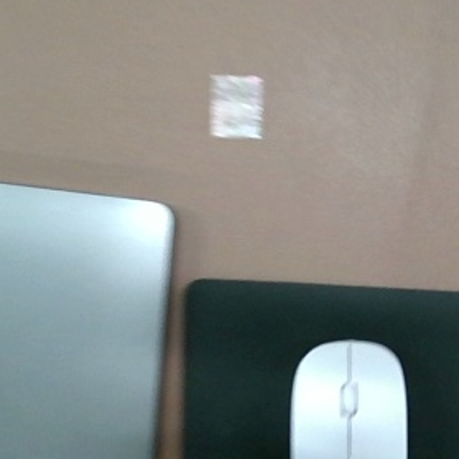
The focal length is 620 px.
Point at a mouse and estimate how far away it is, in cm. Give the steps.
Position in the image: (347, 399)
Endpoints: (290, 445), (407, 445)
Span in pixels = 407 - 290 = 117 px
Actual span ≈ 6.0 cm
Depth = focal length · actual span / span in pixels = 620 · 6.0 / 117 = 31.8 cm
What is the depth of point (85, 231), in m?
0.315
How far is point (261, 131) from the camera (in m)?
0.309
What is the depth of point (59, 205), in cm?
31.4
